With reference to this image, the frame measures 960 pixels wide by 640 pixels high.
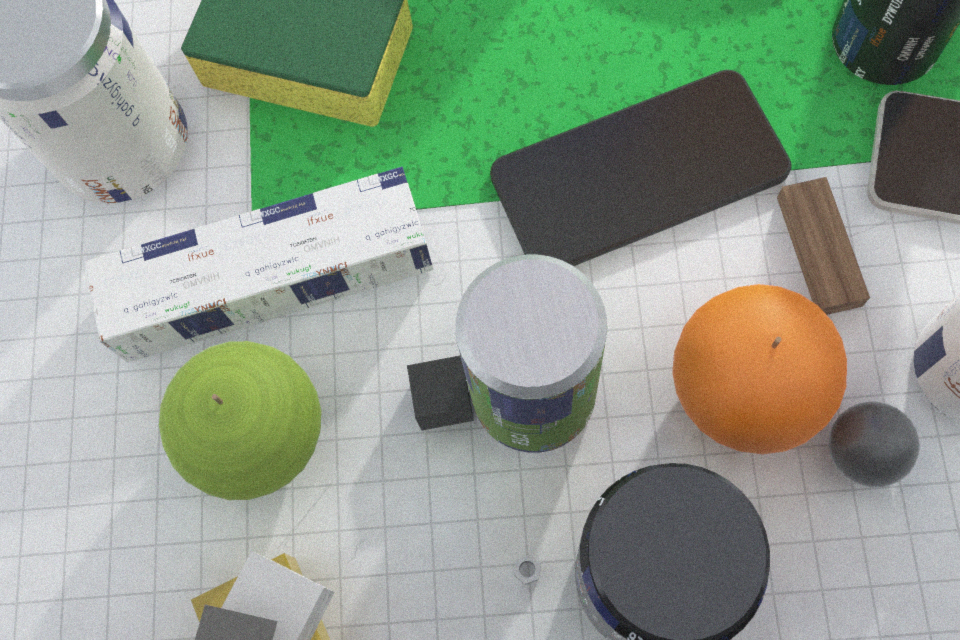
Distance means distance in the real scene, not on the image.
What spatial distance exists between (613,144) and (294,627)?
31.4cm

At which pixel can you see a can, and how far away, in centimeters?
(532, 350), 45.8 centimeters

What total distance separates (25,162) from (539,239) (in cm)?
31.2

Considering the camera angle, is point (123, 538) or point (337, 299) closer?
point (123, 538)

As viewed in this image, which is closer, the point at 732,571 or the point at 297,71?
the point at 732,571

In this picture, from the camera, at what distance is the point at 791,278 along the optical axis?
0.59 m

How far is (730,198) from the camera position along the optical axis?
0.60 m

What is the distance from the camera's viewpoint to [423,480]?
566 mm

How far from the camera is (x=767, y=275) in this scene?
59.1 cm

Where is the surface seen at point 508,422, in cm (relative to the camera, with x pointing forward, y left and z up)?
(50.6, -1.3, -4.8)

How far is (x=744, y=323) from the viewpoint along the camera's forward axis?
50.4cm

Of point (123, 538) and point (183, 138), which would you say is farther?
point (183, 138)

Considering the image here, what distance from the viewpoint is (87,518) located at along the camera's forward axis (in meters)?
0.57

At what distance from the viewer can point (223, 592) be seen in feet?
1.72

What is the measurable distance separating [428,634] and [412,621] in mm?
10

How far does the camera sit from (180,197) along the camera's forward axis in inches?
24.71

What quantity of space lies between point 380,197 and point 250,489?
168mm

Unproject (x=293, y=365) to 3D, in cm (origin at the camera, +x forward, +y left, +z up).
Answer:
(53.6, 9.3, -2.3)
